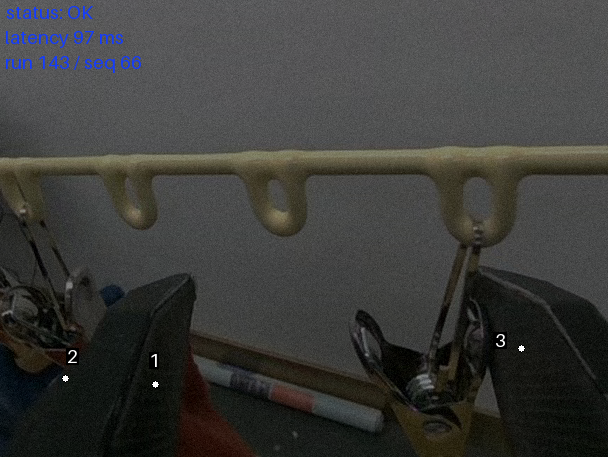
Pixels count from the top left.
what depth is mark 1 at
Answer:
7.5 cm
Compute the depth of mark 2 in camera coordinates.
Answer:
7.0 cm
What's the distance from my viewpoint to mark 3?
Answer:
8.4 cm
